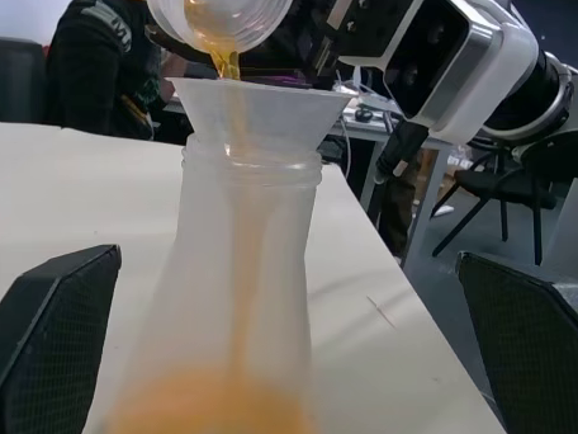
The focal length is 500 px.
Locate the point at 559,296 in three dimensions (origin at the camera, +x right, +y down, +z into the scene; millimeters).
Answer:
(39, 12, 74)

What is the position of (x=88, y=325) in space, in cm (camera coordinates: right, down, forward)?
(-3.2, 1.8, 7.8)

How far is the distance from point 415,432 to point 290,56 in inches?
6.78

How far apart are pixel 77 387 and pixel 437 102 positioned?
0.164 meters

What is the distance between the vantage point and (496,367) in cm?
8.7

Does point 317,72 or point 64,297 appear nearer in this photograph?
point 64,297

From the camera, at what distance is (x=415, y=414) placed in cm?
23.8

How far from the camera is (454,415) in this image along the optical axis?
0.245m

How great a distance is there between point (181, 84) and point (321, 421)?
6.09 inches

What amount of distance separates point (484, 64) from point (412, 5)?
0.035 m

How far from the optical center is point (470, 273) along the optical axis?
0.100 metres

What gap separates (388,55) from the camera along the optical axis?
0.201 metres

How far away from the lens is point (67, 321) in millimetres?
70

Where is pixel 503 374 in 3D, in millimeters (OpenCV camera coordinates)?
(36, 26, 85)

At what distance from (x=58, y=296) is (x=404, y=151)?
205 mm

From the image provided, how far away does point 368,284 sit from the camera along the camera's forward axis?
0.371m

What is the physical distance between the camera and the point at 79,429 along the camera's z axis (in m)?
0.076

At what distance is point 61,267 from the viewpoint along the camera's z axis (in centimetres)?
7.8

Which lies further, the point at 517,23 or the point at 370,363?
the point at 370,363

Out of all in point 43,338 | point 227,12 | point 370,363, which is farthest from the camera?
point 370,363

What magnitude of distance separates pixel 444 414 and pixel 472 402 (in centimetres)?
2.4

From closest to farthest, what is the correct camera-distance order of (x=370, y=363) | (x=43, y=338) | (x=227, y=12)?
(x=43, y=338) < (x=227, y=12) < (x=370, y=363)

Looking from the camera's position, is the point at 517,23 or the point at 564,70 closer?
the point at 517,23
